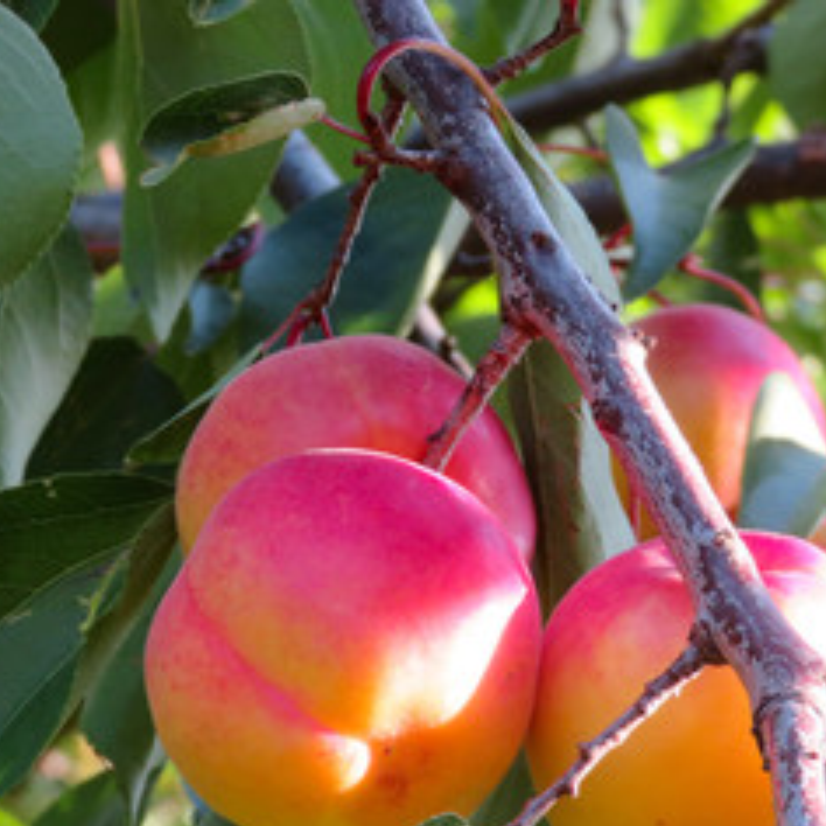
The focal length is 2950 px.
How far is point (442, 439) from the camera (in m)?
0.365
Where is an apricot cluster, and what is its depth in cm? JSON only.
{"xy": [442, 631], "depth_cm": 33.1}
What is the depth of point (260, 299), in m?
0.449
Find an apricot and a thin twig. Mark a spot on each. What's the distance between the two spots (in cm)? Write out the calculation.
Apricot: pixel (344, 652), depth ≈ 33.2 cm
Thin twig: pixel (481, 390), depth ≈ 35.7 cm
Gap across the image ≈ 3.5 cm
Depth gap = 35.7 − 33.2 = 2.5 cm
Straight-line distance = √(gap across the image² + depth gap²) = √(3.5² + 2.5²) = 4.3 cm
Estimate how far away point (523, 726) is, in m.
0.345
